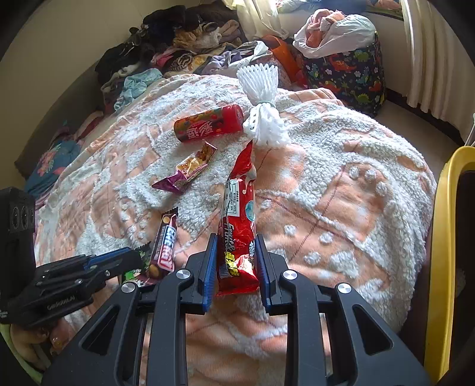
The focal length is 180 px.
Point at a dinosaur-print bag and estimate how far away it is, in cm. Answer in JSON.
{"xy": [347, 74], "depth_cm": 63.1}
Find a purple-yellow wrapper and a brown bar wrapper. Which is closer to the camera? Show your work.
Purple-yellow wrapper: at (186, 172), depth ~ 19.0 cm
Brown bar wrapper: at (166, 246), depth ~ 13.6 cm
Comparison: 13.6 < 19.0
Closer: brown bar wrapper
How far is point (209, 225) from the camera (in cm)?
15.6
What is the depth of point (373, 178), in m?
0.121
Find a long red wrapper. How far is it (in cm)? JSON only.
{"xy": [239, 214], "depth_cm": 11.6}
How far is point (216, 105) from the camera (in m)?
0.261
